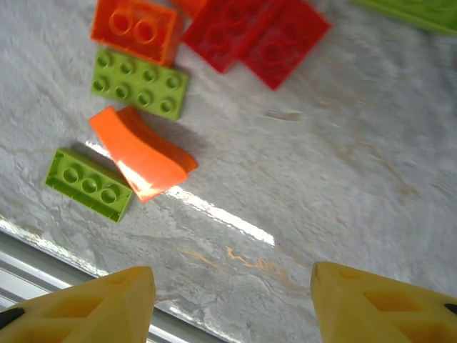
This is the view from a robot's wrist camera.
Prompt: How far ahead, along the approach direction, is the lime green brick at (78, 178) from the gripper fingers? (in cm)
Response: 11.6 centimetres.

Prompt: Does the lime green brick at (78, 178) appear on the left or right relative to the tool tip?
Response: Left.

Prompt: Which way is the red block at (297, 28) from the gripper, left or right?
Response: Right.

Prompt: How far does the arm still need to advance before the fingertips are even with the red block at (297, 28)? (in cm)
Response: 10.9 centimetres.

Prompt: Is moving up or moving down in the wrist cam view what aims the gripper at the red block at (297, 28)?
Response: Up.

